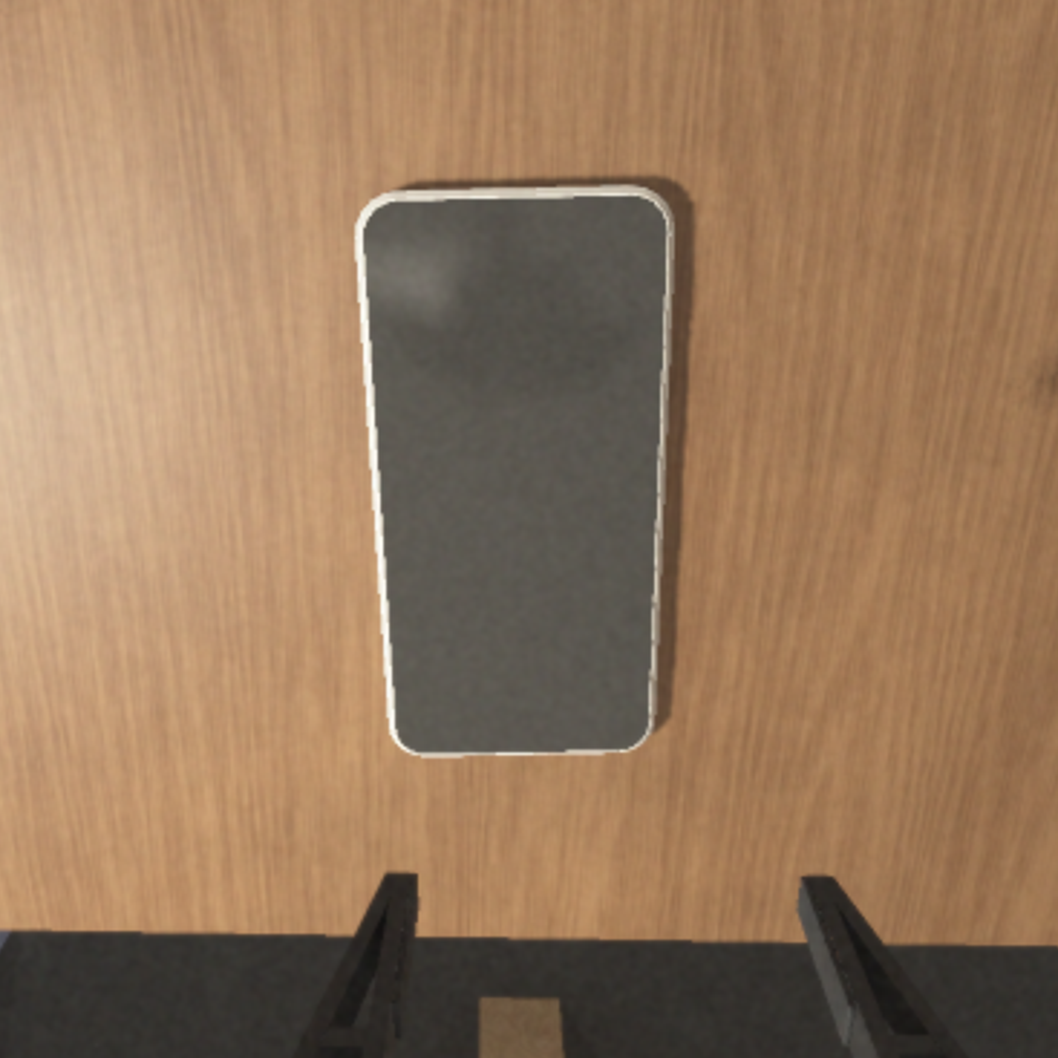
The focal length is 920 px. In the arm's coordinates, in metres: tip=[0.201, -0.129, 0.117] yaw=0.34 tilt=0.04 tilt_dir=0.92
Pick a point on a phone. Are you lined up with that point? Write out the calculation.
Phone: pixel (517, 462)
Spot straight below the gripper: (547, 508)
Offset right in the picture: about -0.007 m
Offset up in the picture: about 0.012 m
Picture right, in the arm's axes = (cos(yaw), sin(yaw)) = (cos(0.34), sin(0.34)) = (0.943, 0.333)
Picture up, in the arm's axes = (-sin(yaw), cos(yaw)) = (-0.333, 0.943)
Move = offset right * picture right + offset up * picture up = -0.007 * (0.943, 0.333) + 0.012 * (-0.333, 0.943) = (-0.011, 0.009) m
Target = tip + move = (0.201, -0.129) + (-0.011, 0.009) = (0.190, -0.120) m
Distance to move = sqrt((-0.011)^2 + 0.009^2) = 0.014 m
Lined up (within 0.02 m)? 0.014 < 0.02, so yes
